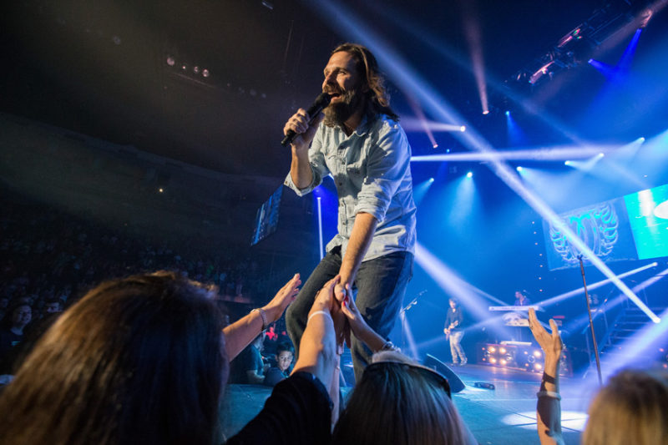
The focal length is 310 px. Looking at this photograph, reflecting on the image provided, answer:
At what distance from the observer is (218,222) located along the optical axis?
661 inches

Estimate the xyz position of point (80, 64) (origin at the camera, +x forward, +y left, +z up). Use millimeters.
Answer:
(8727, 7241, 4509)

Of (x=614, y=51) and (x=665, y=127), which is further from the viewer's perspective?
(x=665, y=127)

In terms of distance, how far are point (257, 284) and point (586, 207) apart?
13195mm

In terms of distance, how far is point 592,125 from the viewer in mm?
8945

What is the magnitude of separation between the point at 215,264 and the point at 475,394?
12.3 meters

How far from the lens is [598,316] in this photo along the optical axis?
9.12 meters

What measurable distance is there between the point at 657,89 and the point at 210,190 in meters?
17.2

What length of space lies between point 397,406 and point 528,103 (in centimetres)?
978

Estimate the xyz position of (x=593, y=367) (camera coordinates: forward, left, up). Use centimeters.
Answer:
(768, -652, -365)

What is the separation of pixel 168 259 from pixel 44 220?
4.76 m

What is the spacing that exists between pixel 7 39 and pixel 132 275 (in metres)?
12.2

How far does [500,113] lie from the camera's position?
8.78m

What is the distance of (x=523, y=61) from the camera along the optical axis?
7.34 m

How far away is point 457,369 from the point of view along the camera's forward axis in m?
8.64

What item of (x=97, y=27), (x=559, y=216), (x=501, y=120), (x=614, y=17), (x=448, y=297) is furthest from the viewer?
(x=448, y=297)

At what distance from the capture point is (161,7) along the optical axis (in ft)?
21.4

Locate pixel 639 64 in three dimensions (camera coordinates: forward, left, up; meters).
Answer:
(6.86, -6.86, 3.55)

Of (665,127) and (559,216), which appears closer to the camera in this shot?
(665,127)

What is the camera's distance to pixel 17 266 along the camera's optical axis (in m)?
10.2

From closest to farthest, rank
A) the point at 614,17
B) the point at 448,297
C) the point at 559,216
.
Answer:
1. the point at 614,17
2. the point at 559,216
3. the point at 448,297

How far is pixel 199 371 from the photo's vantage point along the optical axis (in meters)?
0.66
